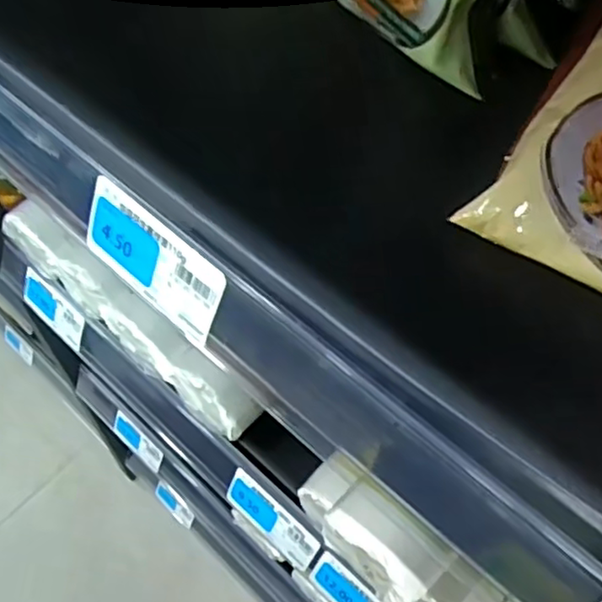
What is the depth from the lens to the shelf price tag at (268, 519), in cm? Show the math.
Edges: (230, 482), (313, 560)
True size parallel to the image plane: about 8.1 cm
Apparent size = sqrt((313 - 230)^2 + (560 - 482)^2) = 114 px
Focal length: about 680 px
Distance from the camera = focal length * true size / apparent size = 680 * 8.1 / 114 = 48.3 cm
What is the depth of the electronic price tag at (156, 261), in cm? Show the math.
Edges: (91, 204), (215, 317)
True size parallel to the image plane: about 7.1 cm
Apparent size = sqrt((215 - 91)^2 + (317 - 204)^2) = 168 px
Distance from the camera = focal length * true size / apparent size = 680 * 7.1 / 168 = 28.7 cm
